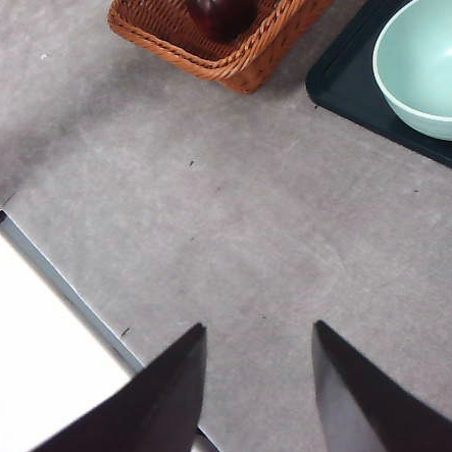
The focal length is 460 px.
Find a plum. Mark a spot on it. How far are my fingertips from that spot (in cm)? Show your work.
Where the fingertips would meet: at (260, 337), depth ~ 12.3 cm
Plum: at (219, 6), depth ~ 42.8 cm
Ahead = object depth - fingertip depth = 42.8 - 12.3 = 30.5 cm
Right of the fingertips ~ -3.5 cm
Down from the fingertips ~ -23.4 cm
Total distance = sqrt(ahead**2 + right**2 + down**2) = sqrt(30.5**2 + (-3.5)**2 + (-23.4)**2) = 38.6 cm
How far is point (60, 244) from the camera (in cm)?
43.2
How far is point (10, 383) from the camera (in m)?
0.386
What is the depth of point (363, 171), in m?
0.357
